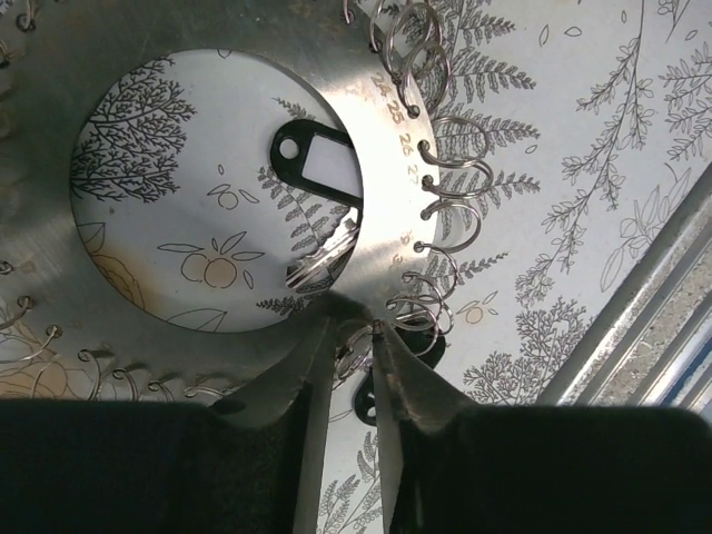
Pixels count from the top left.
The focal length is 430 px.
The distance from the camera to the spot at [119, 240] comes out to 133 millimeters.
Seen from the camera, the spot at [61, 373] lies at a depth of 138 millimeters.
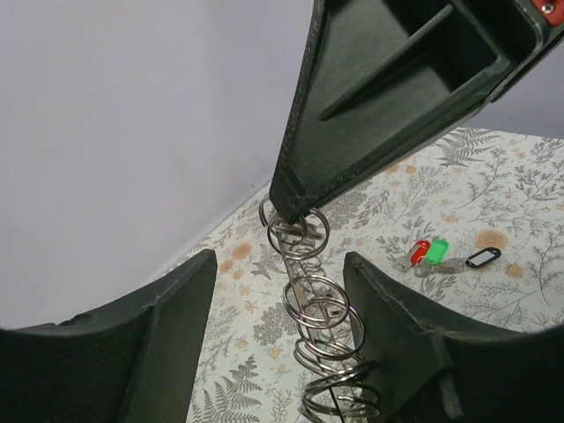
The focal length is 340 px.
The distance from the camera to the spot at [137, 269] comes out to 686 millimeters.
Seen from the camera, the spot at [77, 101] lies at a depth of 531 millimeters.
